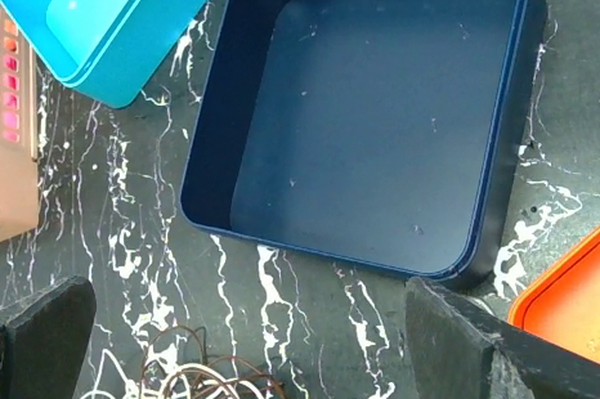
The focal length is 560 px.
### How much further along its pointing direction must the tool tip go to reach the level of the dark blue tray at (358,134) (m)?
About 0.192 meters, forward only.

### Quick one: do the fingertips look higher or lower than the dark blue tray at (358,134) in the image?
The fingertips are lower in the image.

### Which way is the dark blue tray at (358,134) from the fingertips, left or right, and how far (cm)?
Roughly 6.5 centimeters to the right.

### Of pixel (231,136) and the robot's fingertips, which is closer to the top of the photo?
Pixel (231,136) is closer to the top edge than the robot's fingertips.

